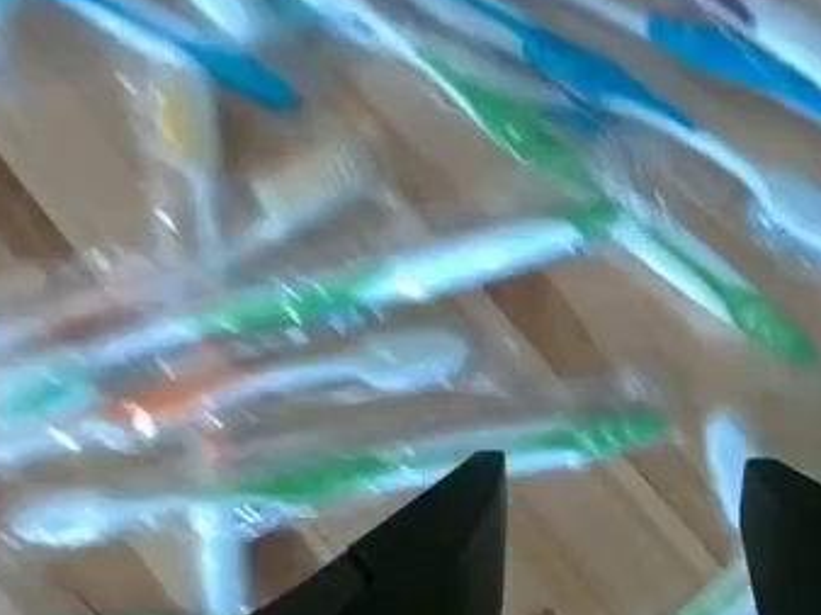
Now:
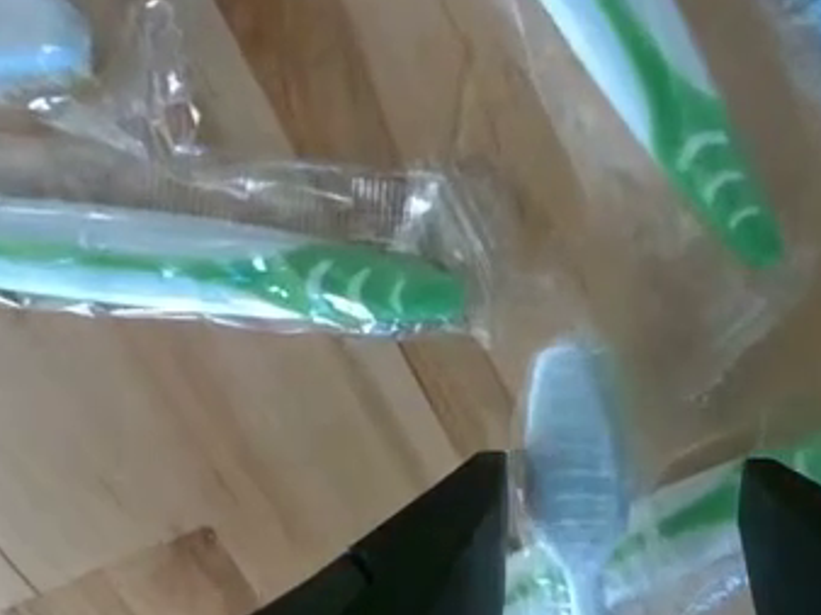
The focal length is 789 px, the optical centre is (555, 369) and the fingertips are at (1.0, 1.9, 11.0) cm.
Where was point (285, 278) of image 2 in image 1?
[568, 437]
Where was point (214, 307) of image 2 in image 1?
[535, 464]
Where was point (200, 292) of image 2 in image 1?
[528, 457]
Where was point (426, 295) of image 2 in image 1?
[642, 425]
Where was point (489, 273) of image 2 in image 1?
[671, 406]
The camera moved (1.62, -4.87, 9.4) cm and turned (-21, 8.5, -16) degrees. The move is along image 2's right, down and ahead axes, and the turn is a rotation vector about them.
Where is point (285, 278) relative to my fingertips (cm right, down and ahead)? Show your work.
Same point in image 1: (568, 437)
Lens distortion: small
With the camera's turn undone = (568, 437) rotated by (21, -8.5, 16) degrees = (471, 128)
Shift in x = 471 - 285 = 186 px
Pixels from centre = 471 - 555 = -84 px
Depth = (focal length × move right - pixels from centre × move ahead) / shift = (789 × 1.62 - (-84) × 9.4) / 186 = (1278.18 - (-789.6)) / 186 = 2067.78 / 186 = 11.1 cm
Right of the camera = (x - centre x) × depth / focal length = (285 - 555) × 11.1 / 789 = -3.8 cm
Down from the camera = (y - centre y) × depth / focal length = (278 - 369) × 11.1 / 789 = -1.3 cm
From the fingertips = (right, down, depth) - fingertips = (-3.8, -1.3, 11.1) - (1.0, 1.9, 11.0) = (-4.8, -3.2, 0.1) cm
Between the fingers? no
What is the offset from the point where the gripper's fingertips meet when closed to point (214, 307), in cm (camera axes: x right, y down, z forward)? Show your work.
Same point in image 1: (535, 464)
Lens distortion: small
With the camera's turn undone = (535, 464) rotated by (21, -8.5, 16) degrees = (430, 146)
Shift in x = 430 - 214 = 216 px
Pixels from centre = 430 - 555 = -125 px
Depth = (focal length × move right - pixels from centre × move ahead) / shift = (789 × 1.62 - (-125) × 9.4) / 216 = (1278.18 - (-1175)) / 216 = 2453.18 / 216 = 11.4 cm
Right of the camera = (x - centre x) × depth / focal length = (214 - 555) × 11.4 / 789 = -4.9 cm
Down from the camera = (y - centre y) × depth / focal length = (307 - 369) × 11.4 / 789 = -0.9 cm
From the fingertips = (right, down, depth) - fingertips = (-4.9, -0.9, 11.4) - (1.0, 1.9, 11.0) = (-5.9, -2.8, 0.4) cm
Between the fingers? no
